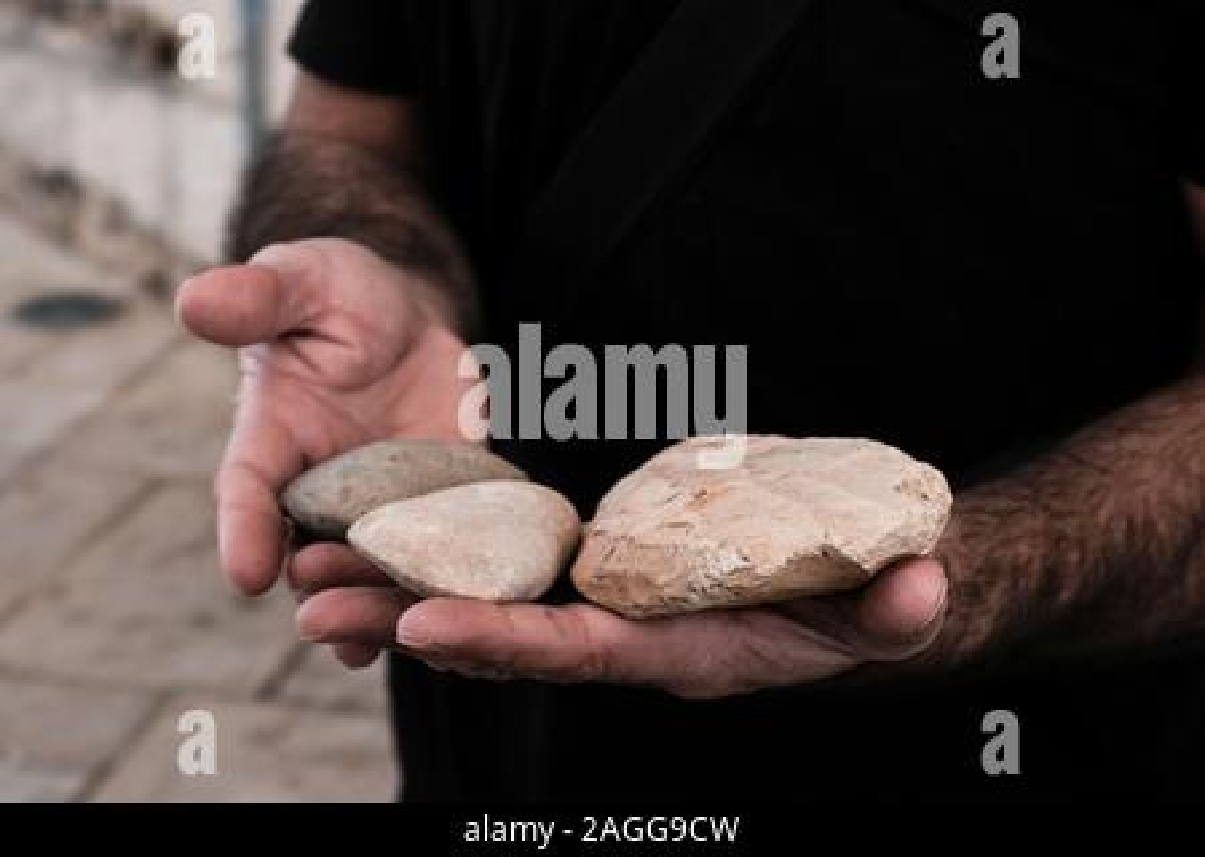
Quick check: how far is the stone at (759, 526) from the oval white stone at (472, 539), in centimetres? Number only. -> 9.2
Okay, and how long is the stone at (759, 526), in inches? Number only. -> 4.3
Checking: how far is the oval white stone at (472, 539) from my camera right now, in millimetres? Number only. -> 864
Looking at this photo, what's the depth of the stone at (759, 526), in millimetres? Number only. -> 825
